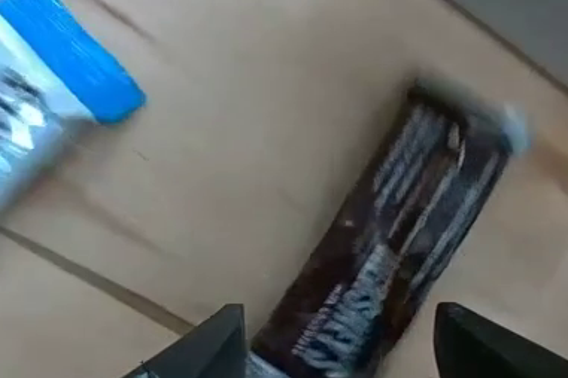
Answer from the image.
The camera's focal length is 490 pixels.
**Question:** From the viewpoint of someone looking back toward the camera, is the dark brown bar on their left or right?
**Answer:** left

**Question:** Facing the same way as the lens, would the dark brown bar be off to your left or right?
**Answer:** right

